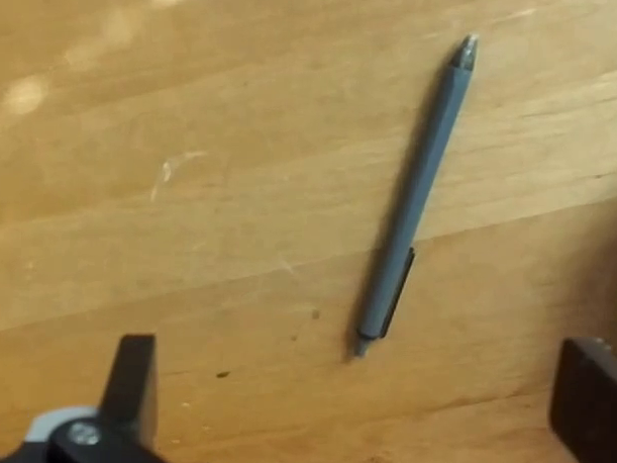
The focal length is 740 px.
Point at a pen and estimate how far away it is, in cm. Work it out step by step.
Pixel: (414, 198)
Endpoints: (360, 356), (469, 34)
Span in pixels = sqrt((469 - 360)**2 + (356 - 34)**2) = 340 px
Actual span ~ 14.4 cm
Distance = focal length * actual span / span in pixels = 740 * 14.4 / 340 = 31.3 cm
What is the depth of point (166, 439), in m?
0.375
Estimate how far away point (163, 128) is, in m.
0.315
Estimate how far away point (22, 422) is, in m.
0.380
